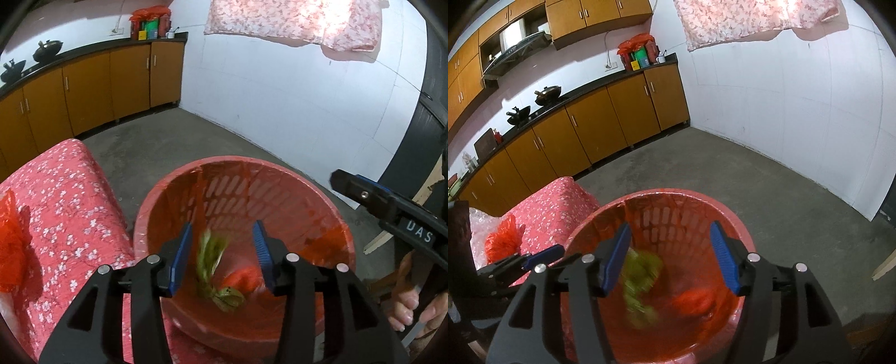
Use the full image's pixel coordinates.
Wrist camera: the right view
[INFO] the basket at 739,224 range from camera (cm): 20.2
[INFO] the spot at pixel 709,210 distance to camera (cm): 24.8
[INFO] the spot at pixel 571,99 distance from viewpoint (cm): 120.3
